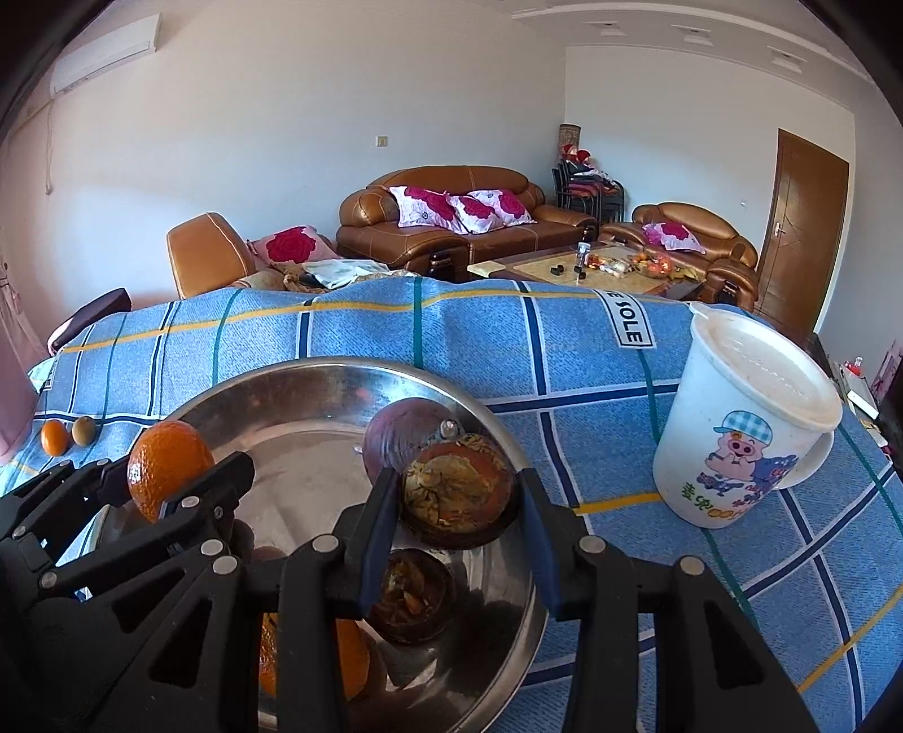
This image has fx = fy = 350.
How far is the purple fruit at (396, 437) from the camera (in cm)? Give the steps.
Actual size ≈ 4.5 cm
Edge pixels: (363, 461), (443, 406)
Apparent size = √((443 − 363)² + (461 − 406)²) = 97 px
Depth = focal length × actual size / apparent size = 350 × 4.5 / 97 = 16.2 cm
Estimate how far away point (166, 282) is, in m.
1.606
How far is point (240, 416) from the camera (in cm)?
19.5
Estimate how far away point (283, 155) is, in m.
1.749
